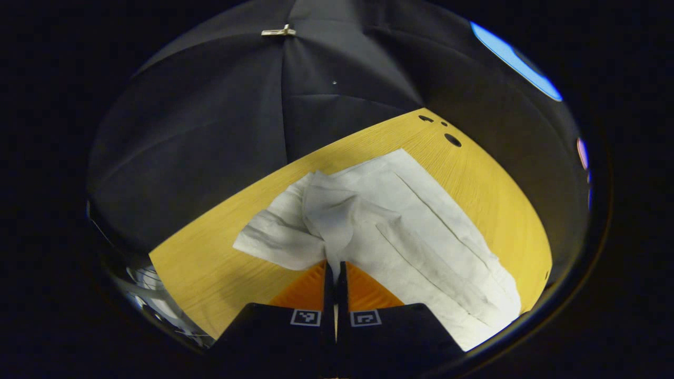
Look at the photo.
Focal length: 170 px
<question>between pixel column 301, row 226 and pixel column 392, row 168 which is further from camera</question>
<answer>Pixel column 392, row 168.</answer>
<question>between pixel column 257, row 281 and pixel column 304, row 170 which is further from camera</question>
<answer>Pixel column 304, row 170.</answer>
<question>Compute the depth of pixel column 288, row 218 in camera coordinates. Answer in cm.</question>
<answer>About 16.5 centimetres.</answer>
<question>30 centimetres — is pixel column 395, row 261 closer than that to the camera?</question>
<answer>Yes.</answer>
